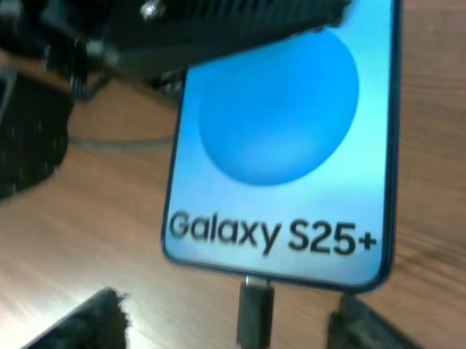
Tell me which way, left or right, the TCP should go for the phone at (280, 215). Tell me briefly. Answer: right
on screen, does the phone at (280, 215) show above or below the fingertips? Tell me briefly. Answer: In the image, the phone at (280, 215) is above the fingertips.
